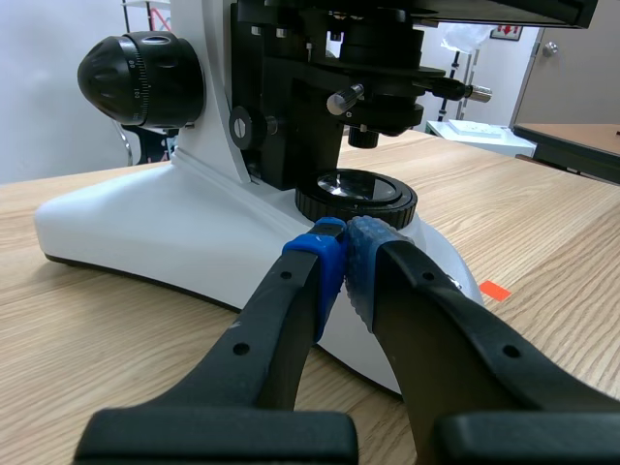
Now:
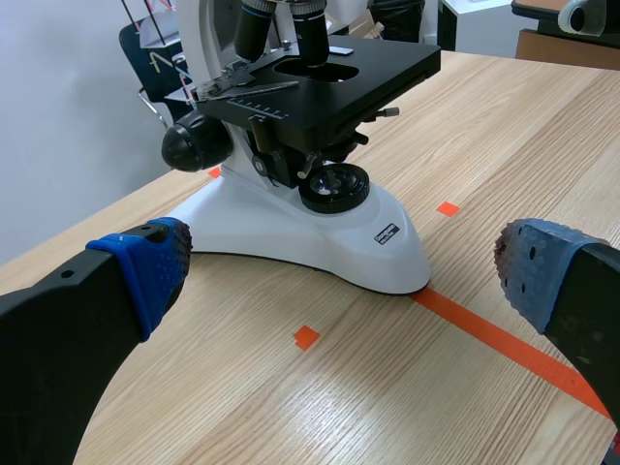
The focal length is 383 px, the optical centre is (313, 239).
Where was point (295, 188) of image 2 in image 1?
[289, 190]
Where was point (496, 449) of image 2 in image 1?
out of view
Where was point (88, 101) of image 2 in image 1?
[51, 108]
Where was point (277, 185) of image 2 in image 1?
[258, 183]
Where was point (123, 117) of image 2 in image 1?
[86, 138]
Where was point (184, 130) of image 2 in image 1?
[132, 46]
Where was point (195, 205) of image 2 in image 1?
[111, 189]
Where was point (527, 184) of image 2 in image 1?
[596, 282]
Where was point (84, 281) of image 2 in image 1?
on the gripper
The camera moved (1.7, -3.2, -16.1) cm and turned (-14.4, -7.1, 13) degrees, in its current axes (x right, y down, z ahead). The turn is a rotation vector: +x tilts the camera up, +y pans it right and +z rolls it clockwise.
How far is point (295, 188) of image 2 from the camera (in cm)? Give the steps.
In image 1: (289, 190)
Lens distortion: small
Corrected for the turn = (289, 190) rotated by (14.4, 7.1, -13) degrees = (314, 89)
Disparity in y = 89 - 188 = -99 px
Pixels from centre = 89 - 239 = -150 px
Depth = (focal length × move down - pixels from centre × move ahead) / disparity = (383 × (-3.2) - (-150) × (-16.1)) / (-99) = (-1225.6 - 2415) / (-99) = -3640.6 / (-99) = 36.8 cm
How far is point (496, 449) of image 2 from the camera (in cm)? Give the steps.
In image 1: out of view, so can't triangulate
Depth ≈ 24.6 cm
